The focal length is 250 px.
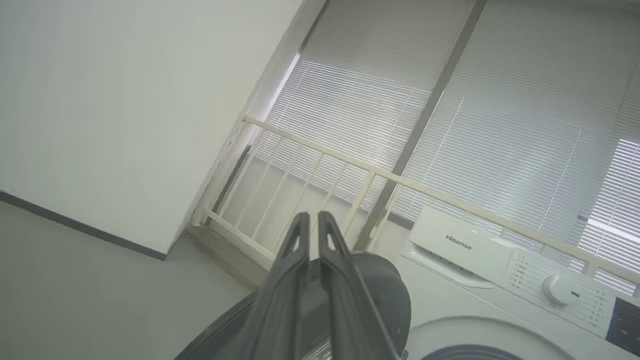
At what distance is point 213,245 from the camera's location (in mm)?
1681

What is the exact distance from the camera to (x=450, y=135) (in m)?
1.514

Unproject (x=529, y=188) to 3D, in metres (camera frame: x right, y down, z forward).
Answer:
(1.139, -0.032, 1.310)

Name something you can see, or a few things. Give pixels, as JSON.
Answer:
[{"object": "pale railing", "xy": [320, 149]}]

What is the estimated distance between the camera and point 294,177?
5.440 feet

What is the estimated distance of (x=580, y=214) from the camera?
1206 mm

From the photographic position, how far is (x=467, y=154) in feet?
4.772

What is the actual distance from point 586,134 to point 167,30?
230.9 cm

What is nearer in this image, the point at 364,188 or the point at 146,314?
the point at 146,314

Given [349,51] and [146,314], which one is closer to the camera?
[146,314]

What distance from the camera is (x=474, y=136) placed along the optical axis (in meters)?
1.464

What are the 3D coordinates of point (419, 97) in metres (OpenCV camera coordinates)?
(0.659, -0.652, 1.640)

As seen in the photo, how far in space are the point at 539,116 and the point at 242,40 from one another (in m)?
1.766

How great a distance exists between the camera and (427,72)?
166.6cm

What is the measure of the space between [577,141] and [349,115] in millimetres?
1322

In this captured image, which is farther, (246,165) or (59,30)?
(246,165)

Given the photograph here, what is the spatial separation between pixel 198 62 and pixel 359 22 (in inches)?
52.54

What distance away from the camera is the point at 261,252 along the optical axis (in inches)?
63.73
